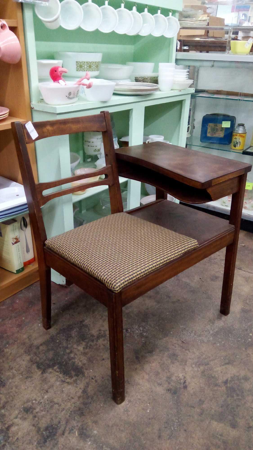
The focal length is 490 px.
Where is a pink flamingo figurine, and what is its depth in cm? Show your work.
Pixel: (61, 81)
Edges: (49, 72), (92, 83)
Apparent size = √((92 - 49)² + (83 - 72)²) = 44 px
Actual size ≈ 20.0 cm
Depth = focal length × actual size / apparent size = 490 × 20.0 / 44 = 222.7 cm
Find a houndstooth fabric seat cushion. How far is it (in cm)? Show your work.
Pixel: (119, 248)
Edges: (48, 247), (196, 246)
Apparent size = √((196 - 48)² + (247 - 246)²) = 148 px
Actual size ≈ 57.6 cm
Depth = focal length × actual size / apparent size = 490 × 57.6 / 148 = 190.7 cm
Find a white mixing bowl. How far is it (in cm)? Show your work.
Pixel: (59, 92)
Edges: (40, 91), (78, 94)
Apparent size = √((78 - 40)² + (94 - 91)²) = 38 px
Actual size ≈ 16.4 cm
Depth = focal length × actual size / apparent size = 490 × 16.4 / 38 = 211.5 cm
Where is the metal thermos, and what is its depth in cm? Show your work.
Pixel: (238, 137)
Edges: (236, 151), (241, 123)
Apparent size = √((241 - 236)² + (151 - 123)²) = 28 px
Actual size ≈ 18.1 cm
Depth = focal length × actual size / apparent size = 490 × 18.1 / 28 = 316.8 cm
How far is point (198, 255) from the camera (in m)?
2.017
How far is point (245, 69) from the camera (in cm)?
304.3
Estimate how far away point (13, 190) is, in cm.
236.1
